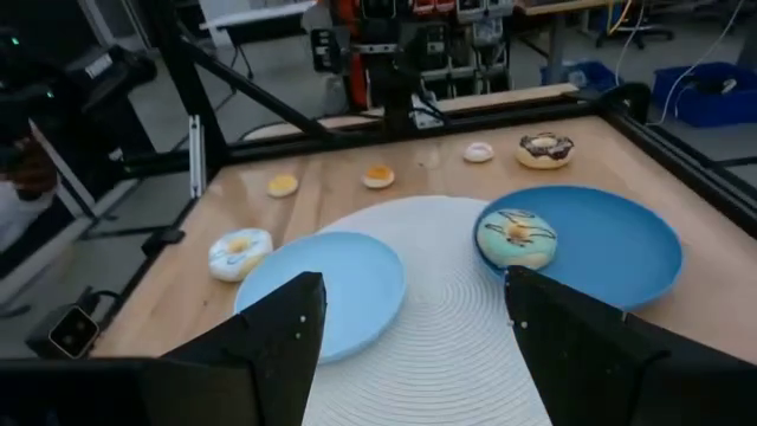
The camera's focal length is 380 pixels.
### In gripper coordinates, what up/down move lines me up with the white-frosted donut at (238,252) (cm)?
down by 15.8

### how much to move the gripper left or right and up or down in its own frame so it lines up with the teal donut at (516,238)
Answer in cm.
right by 13.0; down by 10.5

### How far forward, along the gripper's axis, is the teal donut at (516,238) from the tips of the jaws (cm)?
26.5

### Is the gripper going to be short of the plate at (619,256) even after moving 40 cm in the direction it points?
No.

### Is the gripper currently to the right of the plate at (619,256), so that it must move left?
No.

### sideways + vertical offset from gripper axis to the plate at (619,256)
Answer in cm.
right by 23.4; down by 12.0

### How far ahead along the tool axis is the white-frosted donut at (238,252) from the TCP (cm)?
33.9

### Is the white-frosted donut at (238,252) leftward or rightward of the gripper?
left

